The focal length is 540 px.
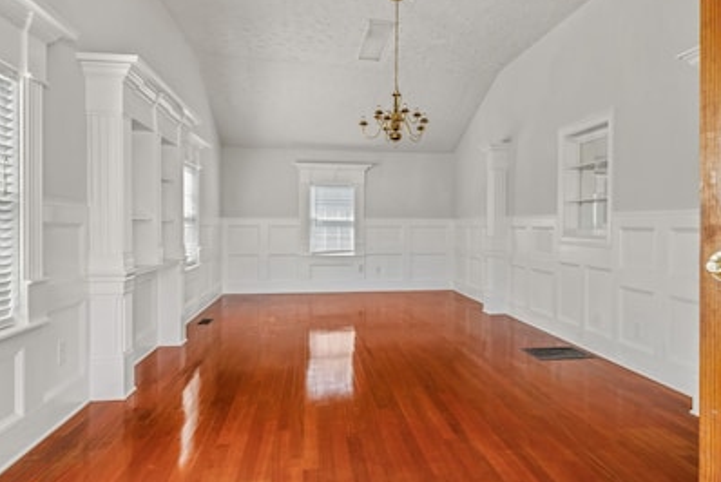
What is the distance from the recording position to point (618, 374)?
158 inches

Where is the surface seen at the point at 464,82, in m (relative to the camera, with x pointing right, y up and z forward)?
(1.45, 2.17, 7.31)

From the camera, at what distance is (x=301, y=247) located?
9.31 metres

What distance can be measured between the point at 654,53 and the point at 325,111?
5.17m

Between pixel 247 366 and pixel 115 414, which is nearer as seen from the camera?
pixel 115 414

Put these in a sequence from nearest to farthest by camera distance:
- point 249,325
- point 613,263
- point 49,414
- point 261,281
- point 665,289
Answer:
1. point 49,414
2. point 665,289
3. point 613,263
4. point 249,325
5. point 261,281

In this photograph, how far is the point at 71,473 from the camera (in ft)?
8.38

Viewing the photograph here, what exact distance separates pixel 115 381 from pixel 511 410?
101 inches

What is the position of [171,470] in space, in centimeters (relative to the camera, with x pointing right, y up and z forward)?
(-86, -106, 255)

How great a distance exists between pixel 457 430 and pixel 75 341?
2.36 m

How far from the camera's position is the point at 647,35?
385cm

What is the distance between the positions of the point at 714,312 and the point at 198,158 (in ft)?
20.7

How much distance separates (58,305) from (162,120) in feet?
6.79

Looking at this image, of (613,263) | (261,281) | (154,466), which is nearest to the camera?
(154,466)

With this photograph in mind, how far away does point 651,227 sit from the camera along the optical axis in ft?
12.5

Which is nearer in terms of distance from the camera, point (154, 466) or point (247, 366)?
point (154, 466)

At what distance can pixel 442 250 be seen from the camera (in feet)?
31.9

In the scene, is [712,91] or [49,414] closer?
[712,91]

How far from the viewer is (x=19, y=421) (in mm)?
2743

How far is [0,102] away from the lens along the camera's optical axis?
2673 millimetres

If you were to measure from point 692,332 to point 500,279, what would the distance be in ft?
11.8

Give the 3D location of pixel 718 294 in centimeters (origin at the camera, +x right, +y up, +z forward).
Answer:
(78, -12, 111)

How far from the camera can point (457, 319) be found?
660 cm
